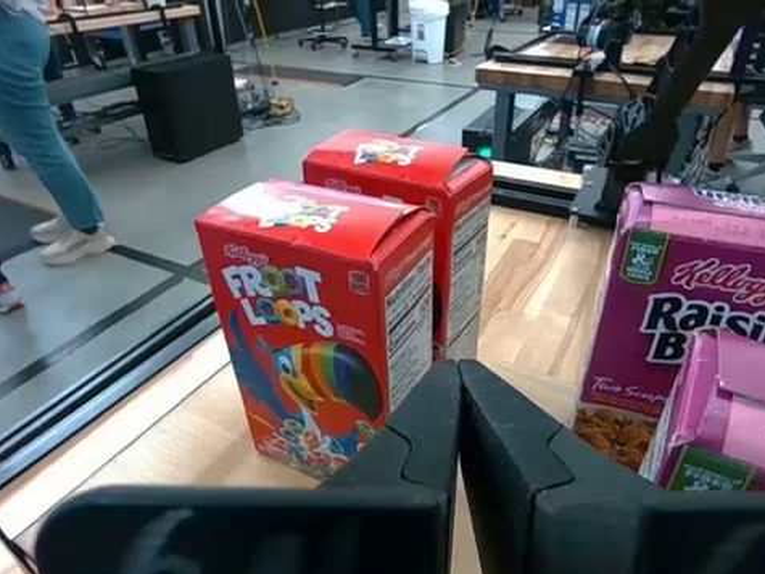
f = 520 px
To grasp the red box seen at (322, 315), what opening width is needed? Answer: 8.1 centimeters
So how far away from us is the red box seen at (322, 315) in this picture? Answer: 17.3 centimeters
